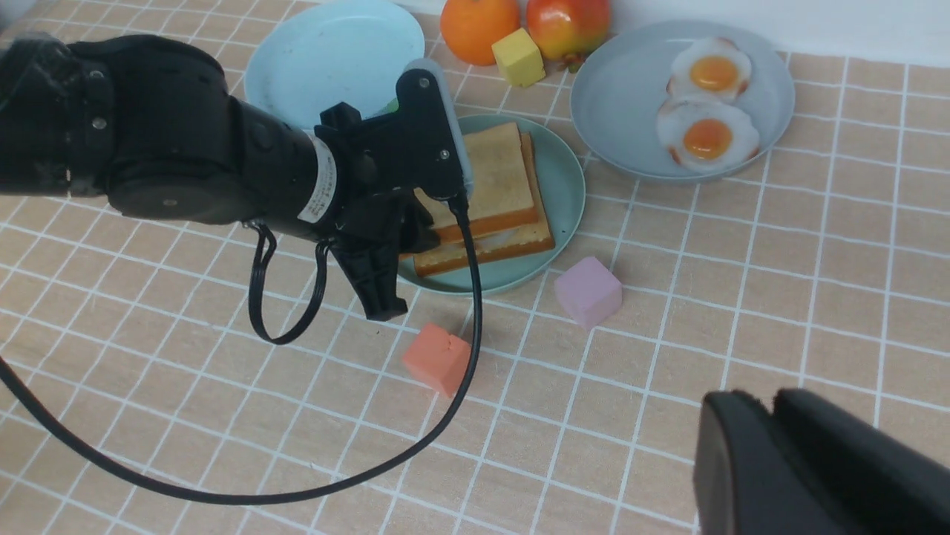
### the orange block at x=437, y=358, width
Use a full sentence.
The real width of the orange block at x=437, y=358 is roughly 4.3 centimetres.

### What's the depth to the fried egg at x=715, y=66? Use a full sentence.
The distance between the lens and the fried egg at x=715, y=66 is 60.4 centimetres.

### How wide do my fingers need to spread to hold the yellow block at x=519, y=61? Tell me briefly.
Measured across, the yellow block at x=519, y=61 comes to 4.0 centimetres.

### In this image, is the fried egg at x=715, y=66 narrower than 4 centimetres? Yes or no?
No.

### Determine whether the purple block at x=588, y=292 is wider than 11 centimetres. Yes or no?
No.

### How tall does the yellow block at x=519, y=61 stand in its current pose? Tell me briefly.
The yellow block at x=519, y=61 stands 3.8 centimetres high.

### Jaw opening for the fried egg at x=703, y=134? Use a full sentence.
Side to side, the width of the fried egg at x=703, y=134 is about 8.8 centimetres.

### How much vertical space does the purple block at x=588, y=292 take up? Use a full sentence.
The purple block at x=588, y=292 rises 3.4 centimetres from the work surface.

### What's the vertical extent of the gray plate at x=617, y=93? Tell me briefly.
The gray plate at x=617, y=93 stands 1.5 centimetres high.

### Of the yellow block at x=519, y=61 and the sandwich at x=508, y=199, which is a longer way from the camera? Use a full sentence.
Between the yellow block at x=519, y=61 and the sandwich at x=508, y=199, the more distant from the lens is the yellow block.

